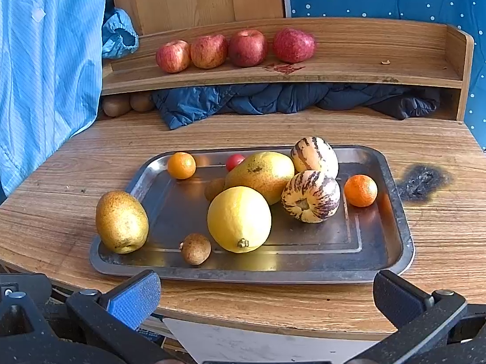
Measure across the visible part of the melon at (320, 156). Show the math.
True size ≈ 4.9 cm
Endpoints: (291, 151), (337, 159)
Size in the image = √((337 - 291)² + (159 - 151)²) = 47 px
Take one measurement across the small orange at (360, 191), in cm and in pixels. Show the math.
True size ≈ 3.3 cm
Endpoints: (360, 174), (360, 207)
Size in the image = 207 - 174 = 33 px
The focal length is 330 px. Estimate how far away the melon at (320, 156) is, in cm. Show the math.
Distance from the camera = focal length × true size / size in the image = 330 × 4.9 / 47 = 34.4 cm
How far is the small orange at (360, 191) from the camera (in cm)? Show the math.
Distance from the camera = focal length × true size / size in the image = 330 × 3.3 / 33 = 33.0 cm
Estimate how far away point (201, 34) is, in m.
0.567
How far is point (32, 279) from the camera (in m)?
0.105
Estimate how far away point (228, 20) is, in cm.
56.3
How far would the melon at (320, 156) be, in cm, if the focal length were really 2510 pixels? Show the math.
Distance from the camera = focal length × true size / size in the image = 2510 × 4.9 / 47 = 261.7 cm
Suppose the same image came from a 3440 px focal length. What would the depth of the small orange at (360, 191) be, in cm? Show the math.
Distance from the camera = focal length × true size / size in the image = 3440 × 3.3 / 33 = 344.0 cm
